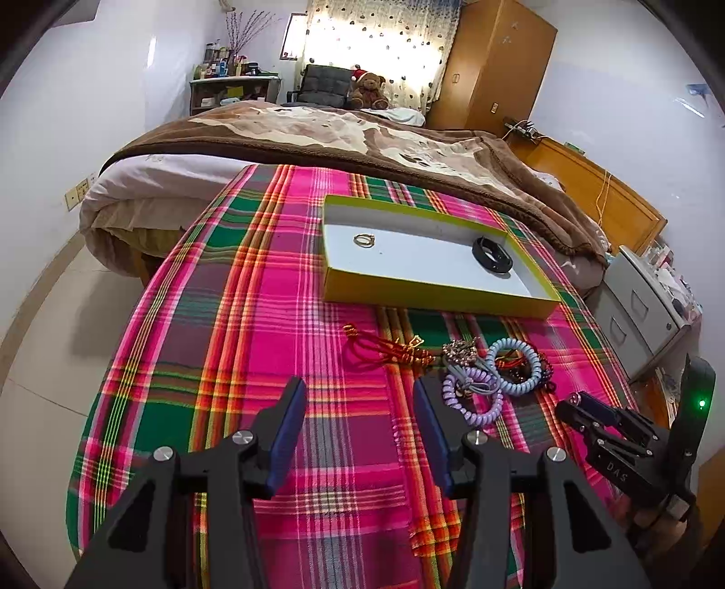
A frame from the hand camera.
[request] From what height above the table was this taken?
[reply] roughly 162 millimetres
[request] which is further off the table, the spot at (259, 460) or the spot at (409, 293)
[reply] the spot at (259, 460)
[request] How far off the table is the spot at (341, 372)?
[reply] roughly 0 millimetres
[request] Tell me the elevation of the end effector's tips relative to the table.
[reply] roughly 46 millimetres
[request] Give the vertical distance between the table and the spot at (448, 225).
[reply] roughly 20 millimetres
